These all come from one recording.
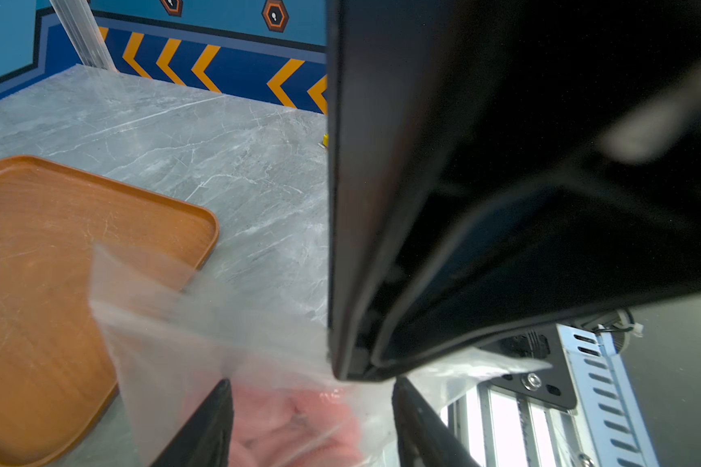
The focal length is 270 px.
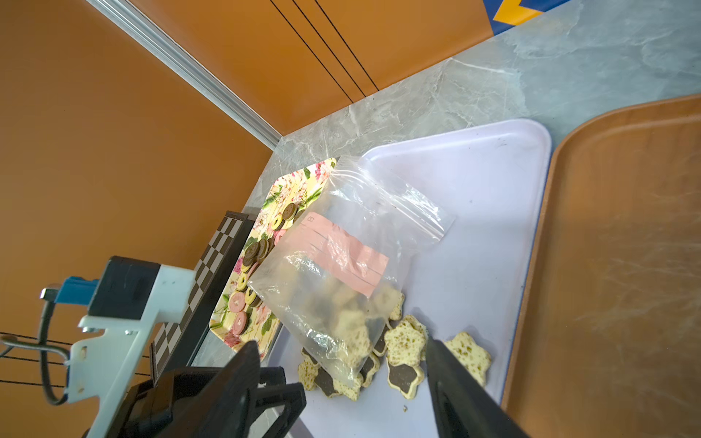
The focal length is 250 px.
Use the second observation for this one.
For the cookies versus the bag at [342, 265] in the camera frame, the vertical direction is down.
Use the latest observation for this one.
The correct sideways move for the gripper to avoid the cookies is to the left.
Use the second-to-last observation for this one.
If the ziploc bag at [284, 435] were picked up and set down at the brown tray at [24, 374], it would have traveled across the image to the left.
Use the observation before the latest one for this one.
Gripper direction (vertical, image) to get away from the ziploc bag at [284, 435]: up.
